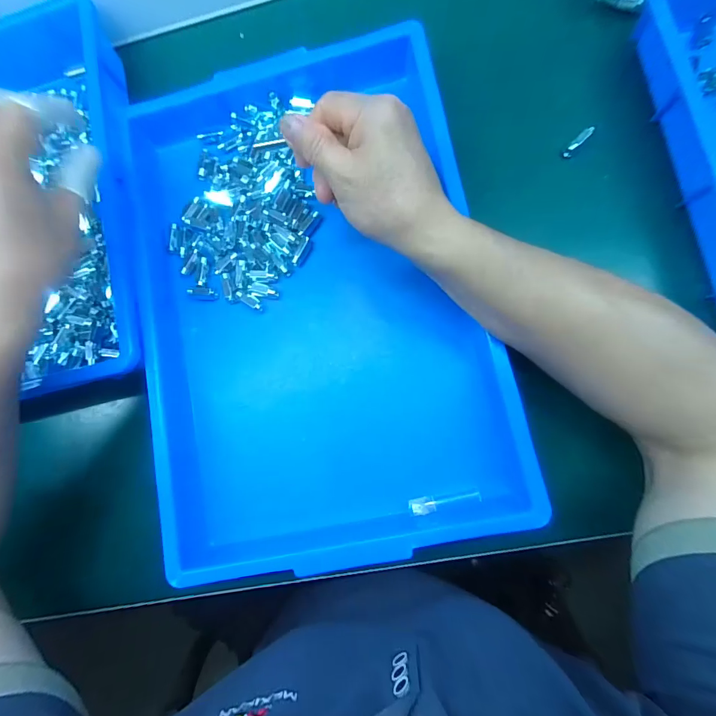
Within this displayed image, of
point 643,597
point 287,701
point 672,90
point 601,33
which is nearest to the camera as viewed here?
point 643,597

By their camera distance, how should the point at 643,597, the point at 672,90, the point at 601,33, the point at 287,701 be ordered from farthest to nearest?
the point at 601,33 → the point at 672,90 → the point at 287,701 → the point at 643,597

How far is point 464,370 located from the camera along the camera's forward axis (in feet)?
0.992

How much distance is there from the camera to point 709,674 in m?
0.181

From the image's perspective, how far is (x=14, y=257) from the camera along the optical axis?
0.757 ft

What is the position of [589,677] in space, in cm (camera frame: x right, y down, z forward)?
(13.1, 18.1, 21.5)

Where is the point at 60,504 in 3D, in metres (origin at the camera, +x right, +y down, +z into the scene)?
(-0.276, 0.136, 0.354)

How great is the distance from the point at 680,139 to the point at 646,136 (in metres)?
0.027

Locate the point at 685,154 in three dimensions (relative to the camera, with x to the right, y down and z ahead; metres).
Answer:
(0.263, -0.164, 0.307)

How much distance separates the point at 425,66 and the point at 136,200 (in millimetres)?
283

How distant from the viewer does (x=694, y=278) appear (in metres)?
0.319

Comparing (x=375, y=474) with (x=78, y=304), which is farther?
(x=78, y=304)

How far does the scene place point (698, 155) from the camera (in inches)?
11.58

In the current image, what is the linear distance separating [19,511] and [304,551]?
25.8 cm

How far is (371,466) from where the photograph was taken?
0.327 meters

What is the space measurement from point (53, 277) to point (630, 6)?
527 millimetres

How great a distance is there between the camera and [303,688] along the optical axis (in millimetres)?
259

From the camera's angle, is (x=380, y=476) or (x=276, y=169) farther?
(x=276, y=169)

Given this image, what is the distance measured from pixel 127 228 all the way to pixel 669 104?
0.471m

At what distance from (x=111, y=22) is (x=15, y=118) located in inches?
11.21

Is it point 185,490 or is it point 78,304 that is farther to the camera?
point 78,304

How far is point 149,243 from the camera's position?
1.157 feet

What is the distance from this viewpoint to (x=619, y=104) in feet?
1.100
